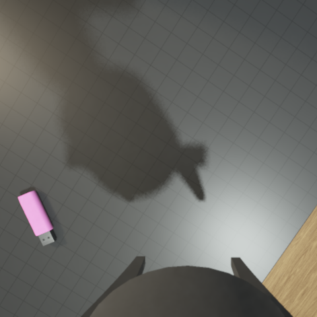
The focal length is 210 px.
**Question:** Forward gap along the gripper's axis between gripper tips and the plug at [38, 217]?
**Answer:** 1.9 inches.

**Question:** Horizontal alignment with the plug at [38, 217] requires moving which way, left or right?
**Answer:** Left.

